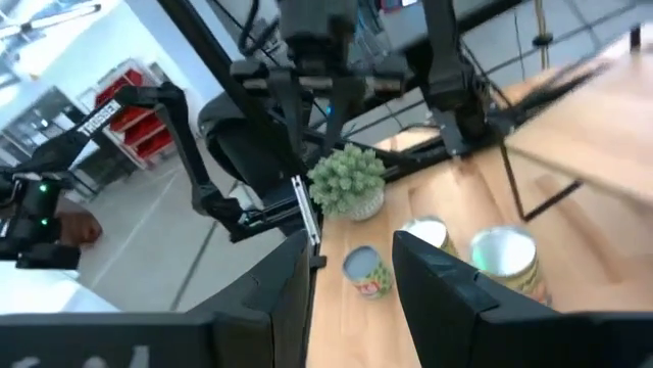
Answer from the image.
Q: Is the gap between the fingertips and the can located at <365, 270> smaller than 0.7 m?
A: Yes.
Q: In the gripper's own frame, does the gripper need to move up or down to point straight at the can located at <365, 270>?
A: Down.
